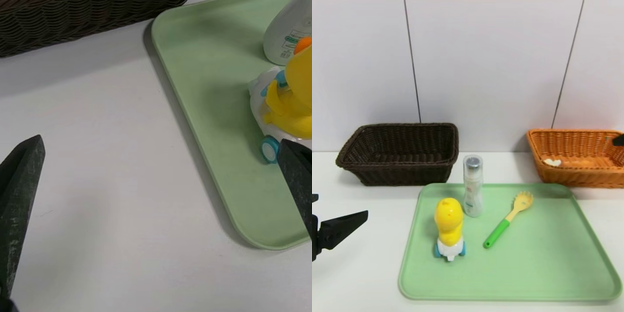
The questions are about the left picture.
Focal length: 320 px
### Please tell me the depth of the point at (210, 18) as seen from the camera. Give it in cm.
36 cm

### Checking: how far is the bottle at (299, 23) from my camera right now? Give it in cm.
29 cm

### The point at (26, 172) or the point at (111, 162), farther from camera?
the point at (111, 162)

### In this picture, how far from the camera is the point at (121, 146)? Give it in cm.
30 cm

### I'd like the distance from the camera to the point at (216, 4). Give it in cm.
36 cm

